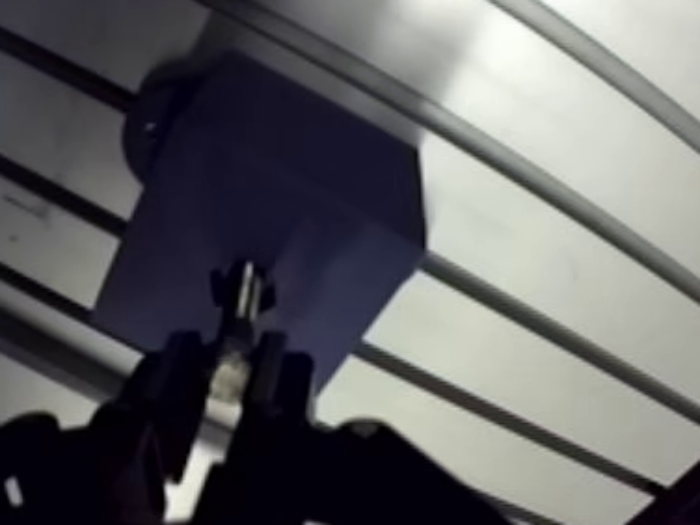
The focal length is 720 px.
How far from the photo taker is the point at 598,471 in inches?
12.99

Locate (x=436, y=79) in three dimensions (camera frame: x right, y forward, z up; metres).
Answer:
(0.029, 0.236, 0.062)

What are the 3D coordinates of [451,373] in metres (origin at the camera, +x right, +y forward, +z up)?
(0.043, 0.300, -0.047)

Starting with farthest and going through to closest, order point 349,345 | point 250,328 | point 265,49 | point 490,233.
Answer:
point 490,233 → point 265,49 → point 349,345 → point 250,328

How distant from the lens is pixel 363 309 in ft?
0.659

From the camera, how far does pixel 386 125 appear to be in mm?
246

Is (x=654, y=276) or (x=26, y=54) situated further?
(x=654, y=276)

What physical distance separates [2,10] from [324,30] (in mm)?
119

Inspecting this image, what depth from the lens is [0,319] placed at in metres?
0.301

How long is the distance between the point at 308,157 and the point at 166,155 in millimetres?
39

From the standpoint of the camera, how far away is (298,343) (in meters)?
0.209

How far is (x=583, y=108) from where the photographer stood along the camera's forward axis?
23.8cm

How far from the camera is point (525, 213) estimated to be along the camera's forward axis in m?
0.260

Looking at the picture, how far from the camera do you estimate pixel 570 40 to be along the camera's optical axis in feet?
0.764

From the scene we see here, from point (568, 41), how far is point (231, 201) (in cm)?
13.2

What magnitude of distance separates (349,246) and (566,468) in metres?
0.201

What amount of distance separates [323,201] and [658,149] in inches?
5.31

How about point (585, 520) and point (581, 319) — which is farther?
point (585, 520)

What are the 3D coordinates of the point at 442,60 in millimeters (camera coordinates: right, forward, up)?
(31, 233, 68)

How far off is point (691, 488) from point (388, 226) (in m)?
1.858

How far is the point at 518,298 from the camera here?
288 millimetres

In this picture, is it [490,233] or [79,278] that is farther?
[79,278]

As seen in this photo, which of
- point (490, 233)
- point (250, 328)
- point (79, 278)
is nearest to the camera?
point (250, 328)
